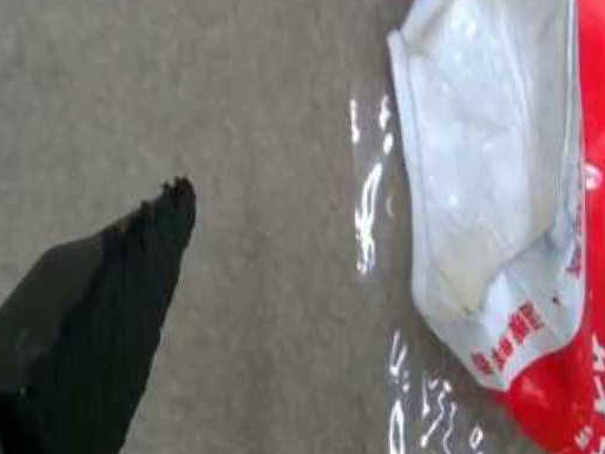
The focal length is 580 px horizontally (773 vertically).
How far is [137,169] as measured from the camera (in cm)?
19.4

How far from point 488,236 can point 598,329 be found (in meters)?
0.045

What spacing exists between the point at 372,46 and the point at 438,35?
0.087 feet

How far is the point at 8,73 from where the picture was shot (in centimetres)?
19.2

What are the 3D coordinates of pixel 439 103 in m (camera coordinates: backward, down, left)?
(-0.190, -0.031, -0.046)

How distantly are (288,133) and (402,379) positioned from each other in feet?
0.246

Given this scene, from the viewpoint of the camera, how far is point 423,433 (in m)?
0.197

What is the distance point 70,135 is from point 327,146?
0.082 meters

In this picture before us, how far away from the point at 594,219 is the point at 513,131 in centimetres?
3.9

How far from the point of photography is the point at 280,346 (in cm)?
19.4

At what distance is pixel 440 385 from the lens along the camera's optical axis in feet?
0.654

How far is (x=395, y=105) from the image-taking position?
20.7 centimetres

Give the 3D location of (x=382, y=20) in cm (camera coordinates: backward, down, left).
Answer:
(-21.0, -5.7, -3.0)

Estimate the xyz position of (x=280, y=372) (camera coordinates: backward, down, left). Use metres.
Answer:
(-0.193, 0.036, 0.007)

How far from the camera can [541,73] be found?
0.575 ft

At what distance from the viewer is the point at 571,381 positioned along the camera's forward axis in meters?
0.176

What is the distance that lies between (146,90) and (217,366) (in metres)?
0.071

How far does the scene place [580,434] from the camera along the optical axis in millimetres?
178
